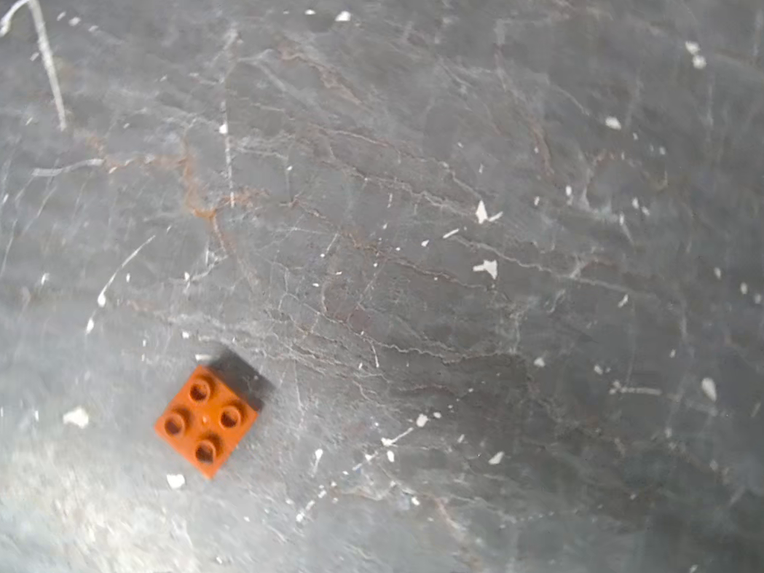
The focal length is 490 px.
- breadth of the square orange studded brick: 31 millimetres.
